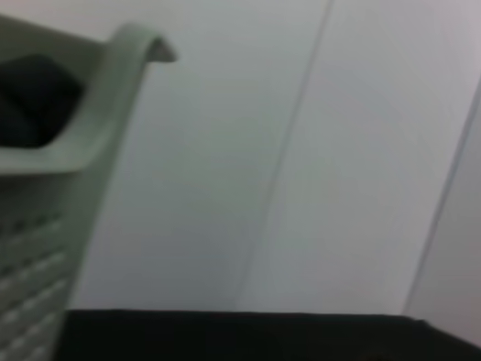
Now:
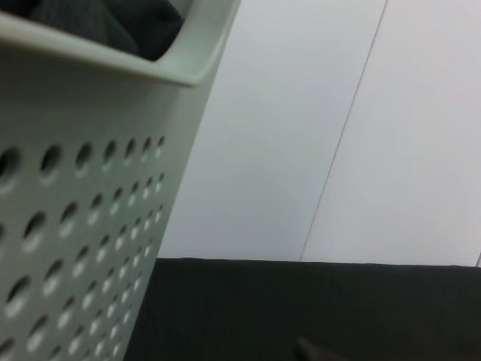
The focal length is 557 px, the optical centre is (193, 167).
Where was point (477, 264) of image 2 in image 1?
[404, 312]
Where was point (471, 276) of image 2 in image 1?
[396, 324]
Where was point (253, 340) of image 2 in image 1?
out of view
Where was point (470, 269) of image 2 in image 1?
[395, 318]
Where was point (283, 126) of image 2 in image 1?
[213, 178]
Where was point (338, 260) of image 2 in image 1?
[268, 310]
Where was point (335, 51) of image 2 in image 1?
[263, 108]
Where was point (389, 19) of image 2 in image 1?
[313, 80]
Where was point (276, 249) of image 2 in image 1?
[206, 299]
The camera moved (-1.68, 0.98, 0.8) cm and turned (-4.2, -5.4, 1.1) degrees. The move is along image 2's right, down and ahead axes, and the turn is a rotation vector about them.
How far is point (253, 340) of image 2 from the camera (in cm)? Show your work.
In image 1: out of view, so can't triangulate
Depth ≈ 49.1 cm
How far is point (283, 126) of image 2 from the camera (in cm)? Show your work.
In image 1: (213, 178)
Lens distortion: small
With the camera's turn undone = (213, 178) rotated by (4.2, 5.4, -1.1) degrees = (266, 136)
Disparity in x = 266 − 283 = -17 px
Pixels from centre = 266 − 193 = 73 px
Depth = (focal length × move right − pixels from centre × move ahead) / disparity = (557 × (-1.68) − 73 × 0.8) / (-17) = (-935.76 − 58.4) / (-17) = -994.16 / (-17) = 58.5 cm
